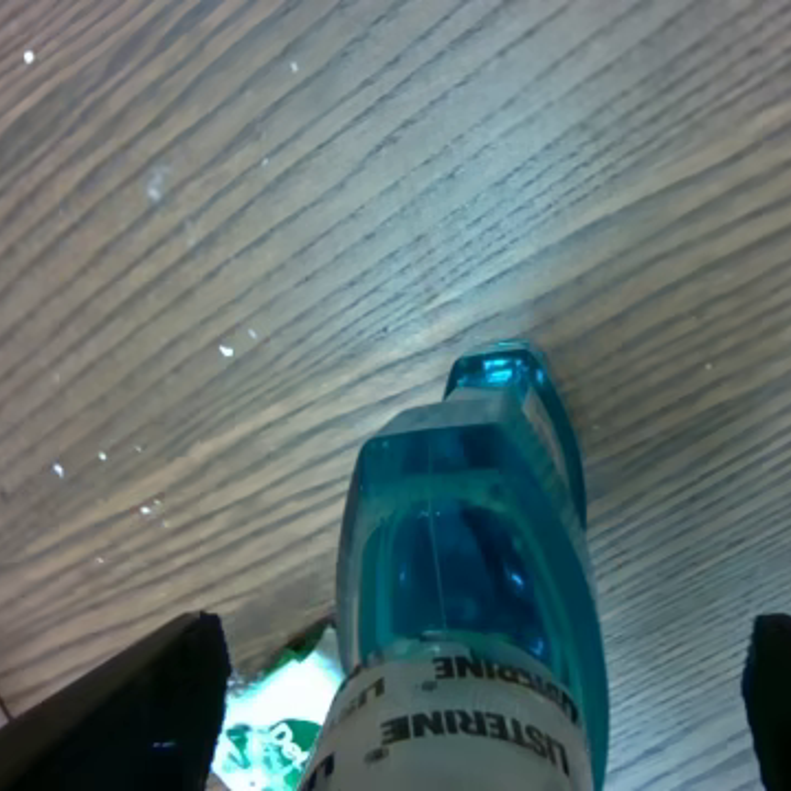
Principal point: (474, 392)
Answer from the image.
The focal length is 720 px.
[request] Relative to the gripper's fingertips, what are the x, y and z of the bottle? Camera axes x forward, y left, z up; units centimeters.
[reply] -2.8, 0.0, 0.5
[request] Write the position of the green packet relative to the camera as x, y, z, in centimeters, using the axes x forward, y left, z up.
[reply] 21.8, 6.1, -9.6
